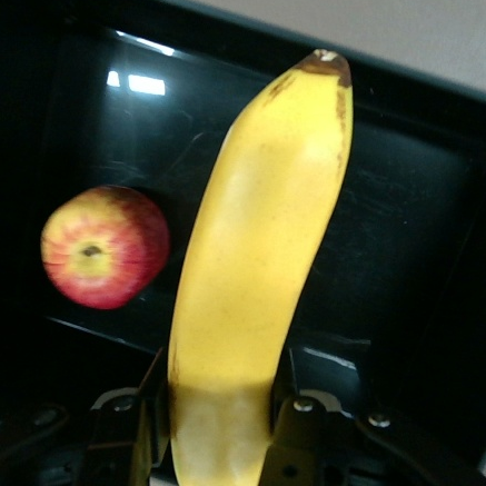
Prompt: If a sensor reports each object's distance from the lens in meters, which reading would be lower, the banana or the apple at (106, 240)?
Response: the banana

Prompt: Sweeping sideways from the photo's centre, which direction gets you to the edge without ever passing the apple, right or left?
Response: right

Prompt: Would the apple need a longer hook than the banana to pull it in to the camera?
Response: yes

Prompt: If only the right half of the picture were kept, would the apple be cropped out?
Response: yes

